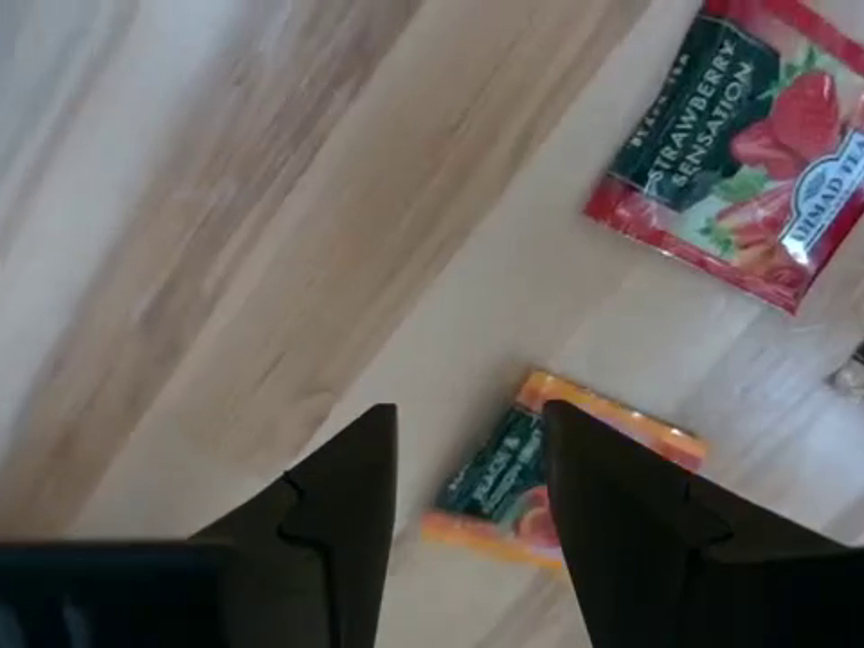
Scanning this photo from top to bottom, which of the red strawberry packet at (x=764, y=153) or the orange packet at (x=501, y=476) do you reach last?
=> the orange packet
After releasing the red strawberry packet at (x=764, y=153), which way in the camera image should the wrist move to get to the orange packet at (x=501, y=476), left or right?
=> left
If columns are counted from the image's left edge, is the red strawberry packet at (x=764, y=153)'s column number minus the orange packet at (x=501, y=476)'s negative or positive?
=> positive
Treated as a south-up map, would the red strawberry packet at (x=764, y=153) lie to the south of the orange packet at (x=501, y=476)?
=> yes
